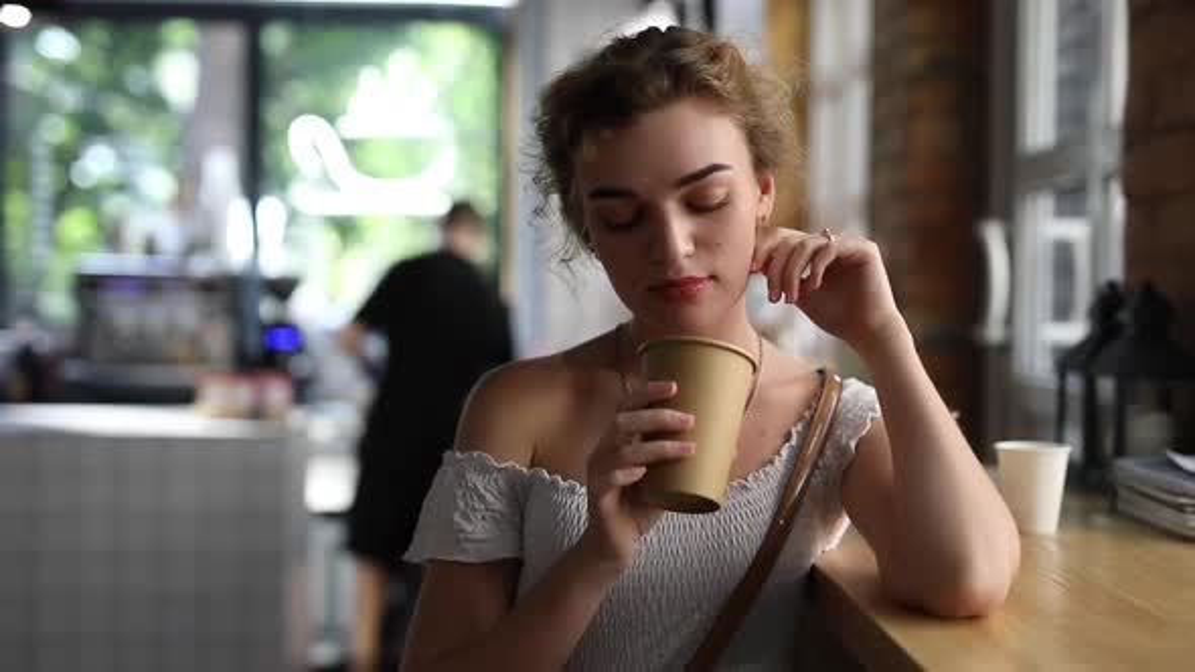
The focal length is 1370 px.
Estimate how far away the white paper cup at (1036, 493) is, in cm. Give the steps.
Endpoints: (1031, 440), (1031, 534)
Actual size ≈ 9.9 cm
Apparent size = 534 - 440 = 94 px
Distance from the camera = focal length * actual size / apparent size = 1370 * 9.9 / 94 = 144.3 cm
